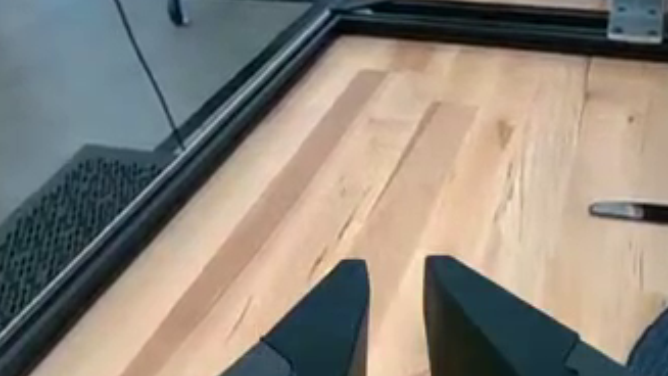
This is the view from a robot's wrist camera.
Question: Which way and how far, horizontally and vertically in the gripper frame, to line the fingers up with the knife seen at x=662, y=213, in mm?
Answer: Go 215 mm right and 127 mm down.

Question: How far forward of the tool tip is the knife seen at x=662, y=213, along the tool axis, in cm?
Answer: That'd be 32.8 cm.

